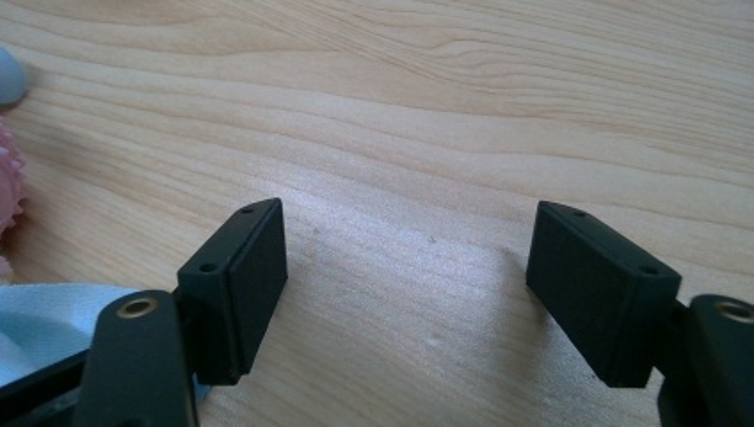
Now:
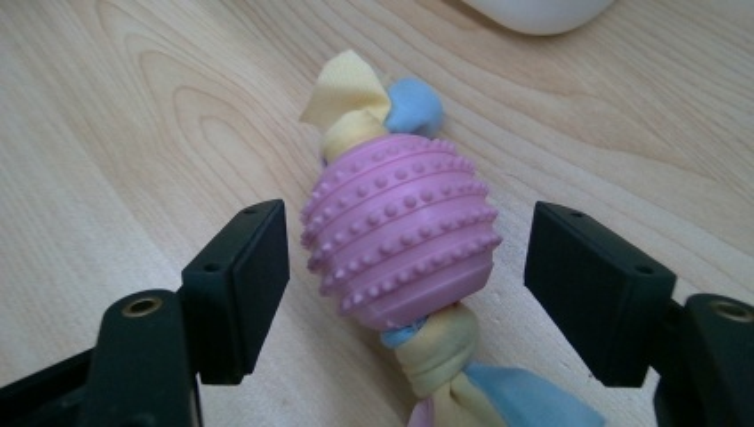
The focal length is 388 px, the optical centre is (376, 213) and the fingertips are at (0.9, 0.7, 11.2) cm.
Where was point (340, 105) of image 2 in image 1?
out of view
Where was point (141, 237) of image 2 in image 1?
out of view
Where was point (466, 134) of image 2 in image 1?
[71, 82]
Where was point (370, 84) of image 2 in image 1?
out of view
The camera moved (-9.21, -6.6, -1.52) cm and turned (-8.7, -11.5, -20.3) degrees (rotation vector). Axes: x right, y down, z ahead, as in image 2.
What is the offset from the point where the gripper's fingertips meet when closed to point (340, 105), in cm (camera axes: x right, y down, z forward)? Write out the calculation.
In image 1: out of view, so can't triangulate
Depth ≈ 12.7 cm
Right of the camera = (x − centre x) × depth / focal length = (340 − 376) × 12.7 / 388 = -1.2 cm
Down from the camera = (y − centre y) × depth / focal length = (105 − 213) × 12.7 / 388 = -3.5 cm
Offset = (right, down, depth) − fingertips = (-1.2, -3.5, 12.7) − (0.9, 0.7, 11.2) = (-2.1, -4.2, 1.5) cm
Between the fingers? no
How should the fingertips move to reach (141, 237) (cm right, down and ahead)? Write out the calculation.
In image 1: out of view, so can't triangulate
Depth ≈ 14.9 cm
Right of the camera = (x − centre x) × depth / focal length = (141 − 376) × 14.9 / 388 = -9.0 cm
Down from the camera = (y − centre y) × depth / focal length = (237 − 213) × 14.9 / 388 = 0.9 cm
Offset = (right, down, depth) − fingertips = (-9.0, 0.9, 14.9) − (0.9, 0.7, 11.2) = (-9.9, 0.2, 3.7) cm
Between the fingers? no
